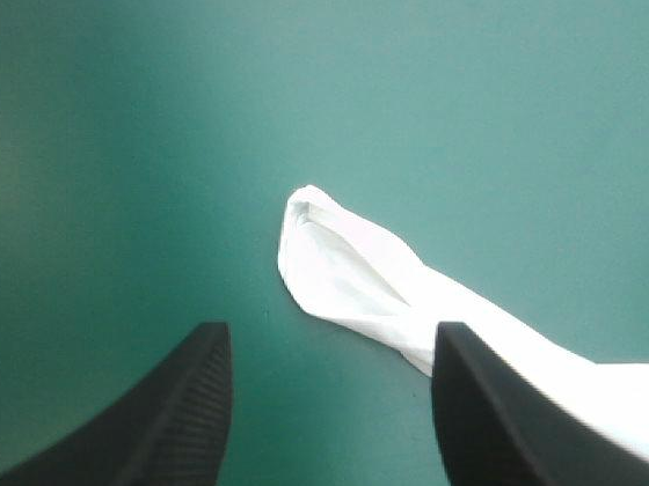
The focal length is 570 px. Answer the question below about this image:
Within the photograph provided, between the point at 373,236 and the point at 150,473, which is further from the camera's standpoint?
the point at 373,236

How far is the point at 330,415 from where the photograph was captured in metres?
0.33

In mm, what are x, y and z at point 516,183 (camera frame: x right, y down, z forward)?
(118, -37, 352)

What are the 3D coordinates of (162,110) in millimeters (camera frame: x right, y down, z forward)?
(-102, -84, 360)

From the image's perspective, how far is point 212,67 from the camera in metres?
0.36

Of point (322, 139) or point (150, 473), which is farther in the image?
point (322, 139)

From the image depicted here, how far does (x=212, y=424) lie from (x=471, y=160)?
0.939 feet

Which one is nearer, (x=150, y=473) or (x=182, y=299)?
(x=150, y=473)

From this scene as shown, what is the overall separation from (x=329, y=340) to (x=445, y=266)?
0.08 m

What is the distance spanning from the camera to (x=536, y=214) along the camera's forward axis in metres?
0.35

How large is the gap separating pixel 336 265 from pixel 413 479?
12.5 centimetres

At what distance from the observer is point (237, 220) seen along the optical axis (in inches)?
13.75

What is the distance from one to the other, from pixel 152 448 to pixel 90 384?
0.28 metres

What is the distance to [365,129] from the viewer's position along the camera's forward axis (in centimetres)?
35.9

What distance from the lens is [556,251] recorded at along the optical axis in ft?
1.13

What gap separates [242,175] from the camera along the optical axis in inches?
13.94

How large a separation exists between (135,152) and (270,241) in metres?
0.10

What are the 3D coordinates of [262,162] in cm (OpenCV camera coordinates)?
(-3.9, -5.0, 35.5)

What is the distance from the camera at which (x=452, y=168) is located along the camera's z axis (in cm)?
35.4

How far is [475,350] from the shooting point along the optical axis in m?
0.10

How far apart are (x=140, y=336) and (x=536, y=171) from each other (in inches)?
10.10
